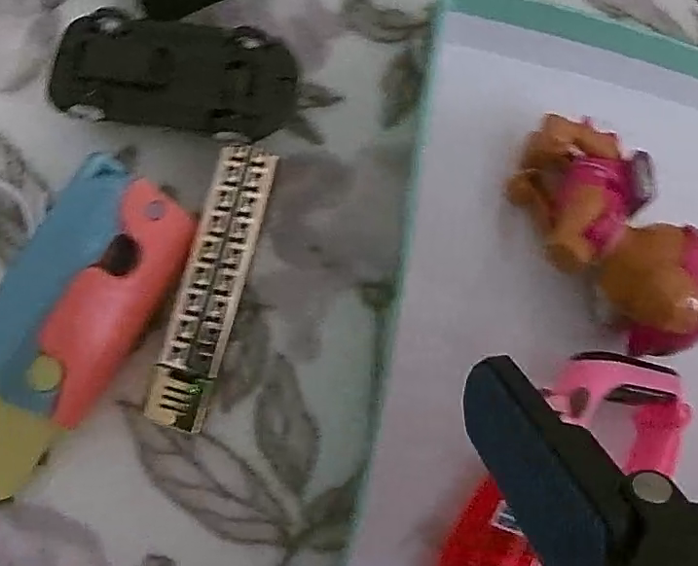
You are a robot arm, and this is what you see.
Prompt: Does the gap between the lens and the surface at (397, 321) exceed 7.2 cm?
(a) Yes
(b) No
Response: a

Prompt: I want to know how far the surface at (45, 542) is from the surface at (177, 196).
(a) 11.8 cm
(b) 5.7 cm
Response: a

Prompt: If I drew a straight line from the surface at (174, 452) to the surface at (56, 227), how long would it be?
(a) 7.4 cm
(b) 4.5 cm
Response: a

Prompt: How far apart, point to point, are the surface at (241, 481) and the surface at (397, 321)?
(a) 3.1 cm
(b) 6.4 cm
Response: b

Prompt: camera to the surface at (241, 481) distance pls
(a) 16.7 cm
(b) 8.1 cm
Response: a

